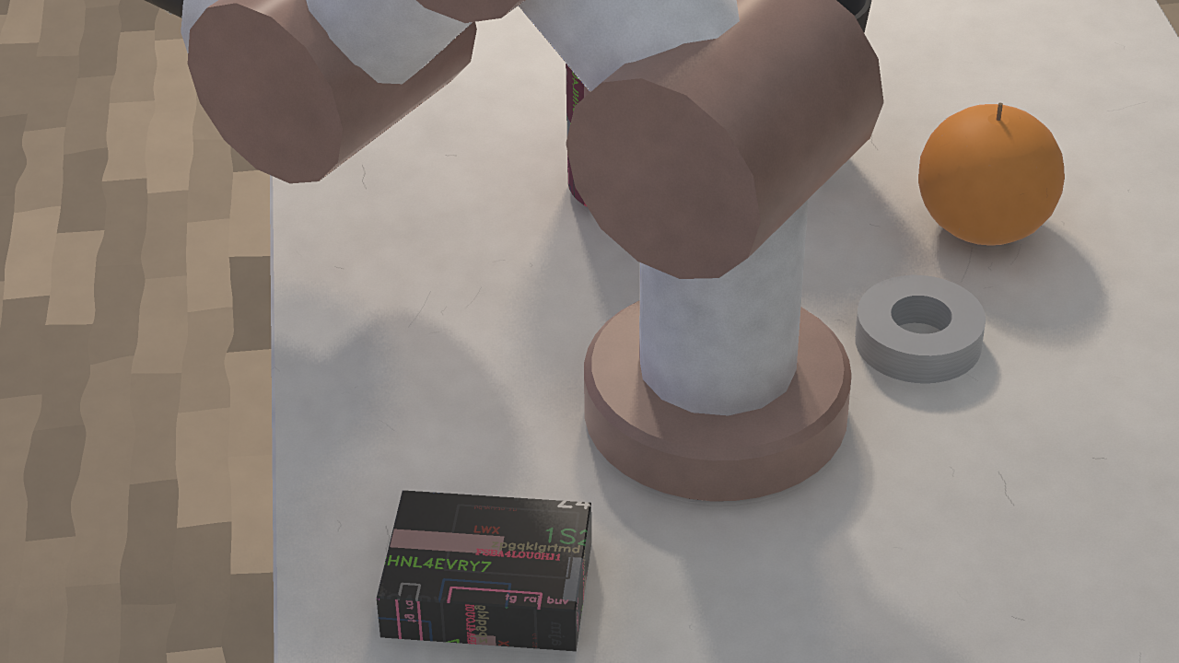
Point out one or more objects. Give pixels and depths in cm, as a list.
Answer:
- box (485, 571): 99.2 cm

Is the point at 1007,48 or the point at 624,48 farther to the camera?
the point at 1007,48

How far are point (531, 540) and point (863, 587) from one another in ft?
0.518

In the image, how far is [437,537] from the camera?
1009mm

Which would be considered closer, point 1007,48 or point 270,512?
point 1007,48

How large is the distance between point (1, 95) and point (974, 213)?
164.7cm

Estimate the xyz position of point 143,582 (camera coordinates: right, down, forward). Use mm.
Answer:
(-398, 224, 1942)

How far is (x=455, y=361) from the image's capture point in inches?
45.19

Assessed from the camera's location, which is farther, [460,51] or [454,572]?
[460,51]

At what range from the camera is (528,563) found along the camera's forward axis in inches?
39.20

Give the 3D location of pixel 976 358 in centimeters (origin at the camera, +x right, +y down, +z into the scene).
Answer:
(20.3, 1.4, 114.1)

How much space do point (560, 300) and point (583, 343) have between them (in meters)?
0.038

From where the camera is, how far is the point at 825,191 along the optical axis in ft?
4.141

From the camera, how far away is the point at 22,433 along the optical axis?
2.095 m

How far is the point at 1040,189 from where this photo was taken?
3.864ft

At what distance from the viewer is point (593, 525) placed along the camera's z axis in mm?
1053

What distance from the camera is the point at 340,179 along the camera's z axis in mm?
1275

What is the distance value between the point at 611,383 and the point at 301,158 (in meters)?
0.196
